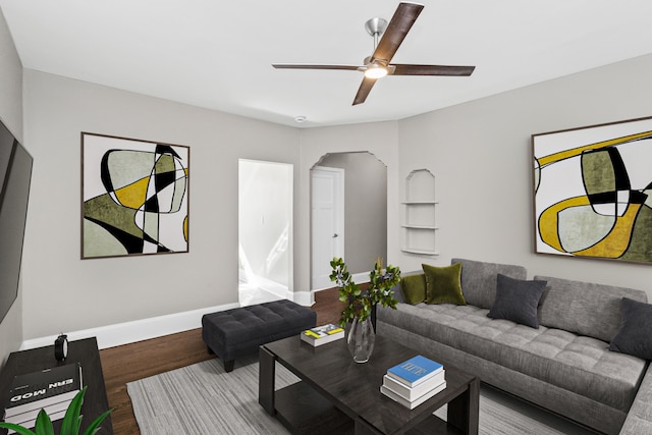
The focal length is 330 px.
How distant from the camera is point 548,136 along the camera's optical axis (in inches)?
125

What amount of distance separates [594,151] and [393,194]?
2.24 metres

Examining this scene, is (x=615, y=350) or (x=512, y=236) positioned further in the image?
(x=512, y=236)

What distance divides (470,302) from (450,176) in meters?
1.55

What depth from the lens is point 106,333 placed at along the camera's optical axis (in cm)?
339

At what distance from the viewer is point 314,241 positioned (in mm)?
5680

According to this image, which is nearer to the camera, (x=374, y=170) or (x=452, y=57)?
(x=452, y=57)

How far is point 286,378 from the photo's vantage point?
2.75 metres

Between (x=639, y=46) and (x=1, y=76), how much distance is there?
4.56m

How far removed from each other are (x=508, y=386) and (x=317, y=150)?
12.2 ft

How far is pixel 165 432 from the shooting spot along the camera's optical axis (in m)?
2.07

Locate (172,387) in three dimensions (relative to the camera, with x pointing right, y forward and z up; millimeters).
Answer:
(-1198, 2588, -1329)

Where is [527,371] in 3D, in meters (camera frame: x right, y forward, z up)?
(1.35, 2.22, -1.03)

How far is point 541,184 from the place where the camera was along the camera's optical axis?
3.21m

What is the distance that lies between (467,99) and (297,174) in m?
2.48

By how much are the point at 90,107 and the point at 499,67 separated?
12.8 ft

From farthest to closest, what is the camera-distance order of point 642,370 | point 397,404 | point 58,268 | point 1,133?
point 58,268 → point 642,370 → point 397,404 → point 1,133

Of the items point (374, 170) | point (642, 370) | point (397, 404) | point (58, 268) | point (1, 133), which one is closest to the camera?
point (1, 133)

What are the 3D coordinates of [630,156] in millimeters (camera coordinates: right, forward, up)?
(2496, 2719, 502)

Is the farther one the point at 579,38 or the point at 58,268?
the point at 58,268

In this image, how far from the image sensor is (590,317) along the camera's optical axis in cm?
253

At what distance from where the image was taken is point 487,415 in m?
2.24

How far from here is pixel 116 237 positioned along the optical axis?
3445mm
